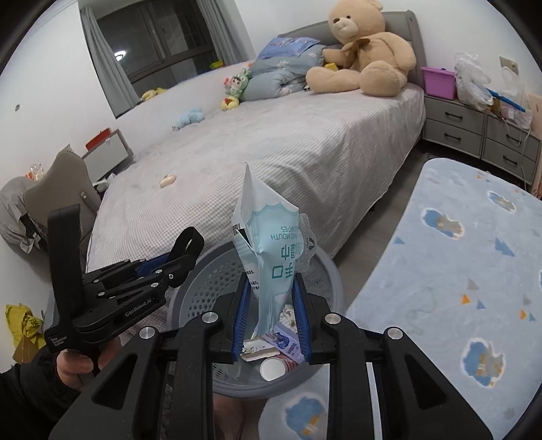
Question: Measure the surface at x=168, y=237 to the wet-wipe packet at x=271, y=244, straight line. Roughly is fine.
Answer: 313 mm

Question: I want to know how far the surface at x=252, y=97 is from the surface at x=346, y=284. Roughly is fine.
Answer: 1447 mm

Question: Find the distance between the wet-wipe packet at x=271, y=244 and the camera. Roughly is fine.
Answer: 110 mm

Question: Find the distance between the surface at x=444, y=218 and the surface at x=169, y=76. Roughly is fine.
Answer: 2699 mm

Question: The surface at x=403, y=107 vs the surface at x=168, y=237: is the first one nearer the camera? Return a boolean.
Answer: false

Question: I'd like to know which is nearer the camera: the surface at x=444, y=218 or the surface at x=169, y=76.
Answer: the surface at x=444, y=218

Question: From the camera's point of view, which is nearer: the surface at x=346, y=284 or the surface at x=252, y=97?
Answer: the surface at x=346, y=284

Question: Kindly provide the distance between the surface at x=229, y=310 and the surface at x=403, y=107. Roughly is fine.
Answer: 1088 mm

